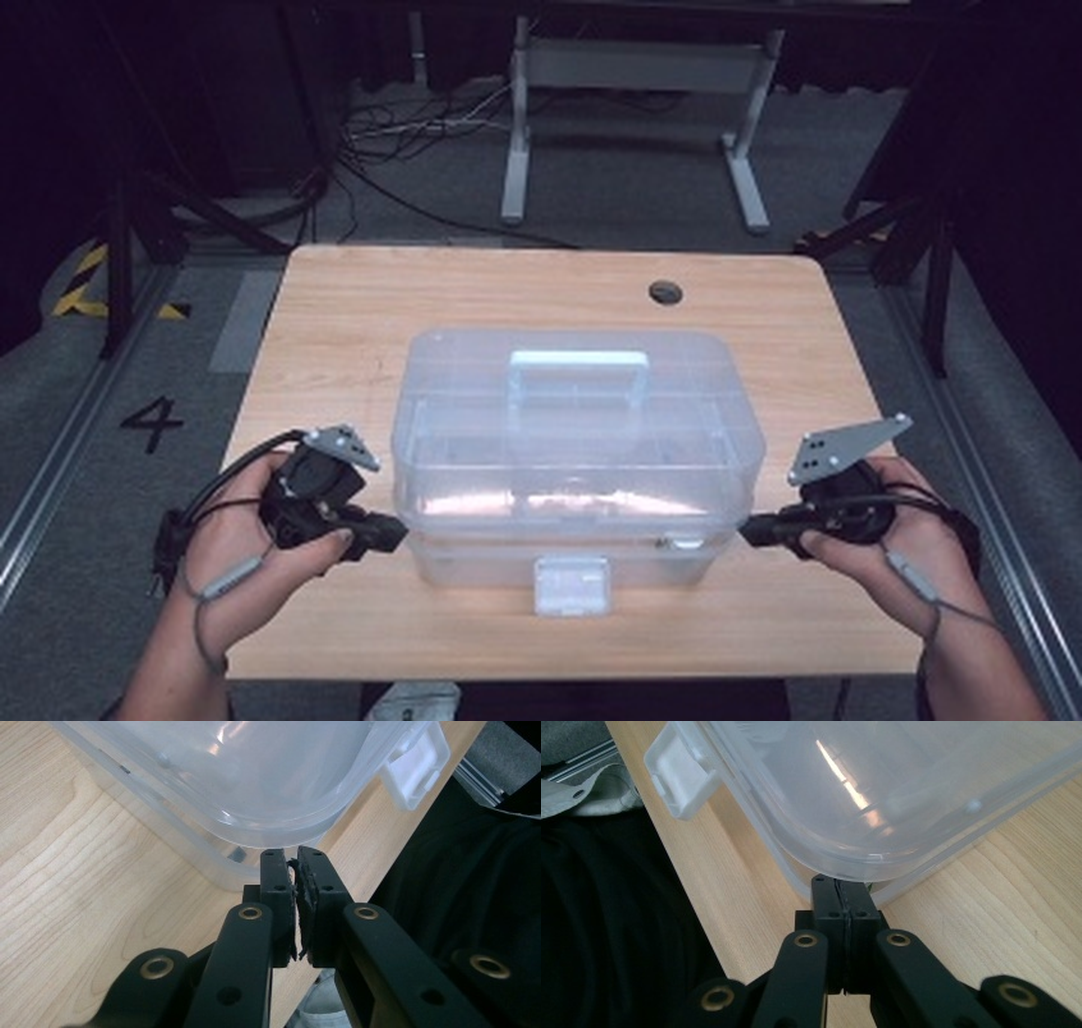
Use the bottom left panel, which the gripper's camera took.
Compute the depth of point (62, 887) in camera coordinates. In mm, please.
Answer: about 206 mm
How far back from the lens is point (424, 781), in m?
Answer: about 0.210 m
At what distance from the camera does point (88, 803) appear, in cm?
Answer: about 22.2 cm
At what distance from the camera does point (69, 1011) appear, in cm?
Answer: about 19.2 cm
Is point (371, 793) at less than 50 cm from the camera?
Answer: yes
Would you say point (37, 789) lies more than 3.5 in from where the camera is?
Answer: yes
